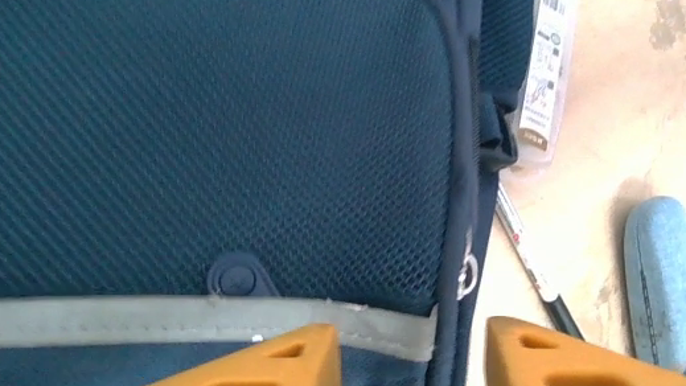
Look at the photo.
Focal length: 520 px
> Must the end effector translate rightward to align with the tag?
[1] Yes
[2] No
1
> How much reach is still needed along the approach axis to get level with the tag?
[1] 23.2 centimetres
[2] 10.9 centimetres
1
